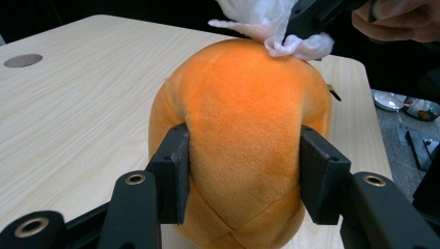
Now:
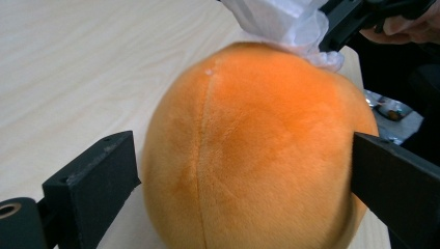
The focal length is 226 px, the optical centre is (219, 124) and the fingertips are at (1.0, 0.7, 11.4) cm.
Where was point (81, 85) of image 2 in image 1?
[107, 133]
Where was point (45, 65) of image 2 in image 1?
[77, 119]
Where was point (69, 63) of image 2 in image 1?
[96, 114]
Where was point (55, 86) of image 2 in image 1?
[86, 137]
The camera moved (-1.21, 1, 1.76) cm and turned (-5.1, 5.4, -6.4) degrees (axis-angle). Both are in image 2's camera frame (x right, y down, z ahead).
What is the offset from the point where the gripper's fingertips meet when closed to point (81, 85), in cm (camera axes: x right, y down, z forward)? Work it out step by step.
Same point in image 1: (107, 133)
Lens distortion: small
Without the rotation = (107, 133) rotated by (5.1, -5.4, 6.4) degrees = (80, 98)
Disparity in y = 98 - 85 = 13 px
Pixels from centre = 98 - 124 = -26 px
Depth = (focal length × move down - pixels from centre × move ahead) / disparity = (226 × 1 - (-26) × 1.76) / 13 = (226 - (-45.76)) / 13 = 271.76 / 13 = 20.9 cm
Right of the camera ≈ -12.9 cm
Down from the camera ≈ -3.7 cm
From the fingertips = (right, down, depth) - fingertips = (-12.9, -3.7, 20.9) - (1.0, 0.7, 11.4) = (-13.9, -4.4, 9.5) cm
Between the fingers? no
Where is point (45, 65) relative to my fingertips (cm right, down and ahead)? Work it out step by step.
Same point in image 1: (77, 119)
Lens distortion: small
Without the rotation = (77, 119) rotated by (5.1, -5.4, 6.4) degrees = (47, 79)
Disparity in y = 79 - 65 = 14 px
Pixels from centre = 79 - 124 = -45 px
Depth = (focal length × move down - pixels from centre × move ahead) / disparity = (226 × 1 - (-45) × 1.76) / 14 = (226 - (-79.2)) / 14 = 305.2 / 14 = 21.8 cm
Right of the camera ≈ -17.1 cm
Down from the camera ≈ -5.7 cm
From the fingertips = (right, down, depth) - fingertips = (-17.1, -5.7, 21.8) - (1.0, 0.7, 11.4) = (-18.1, -6.4, 10.4) cm
Between the fingers? no
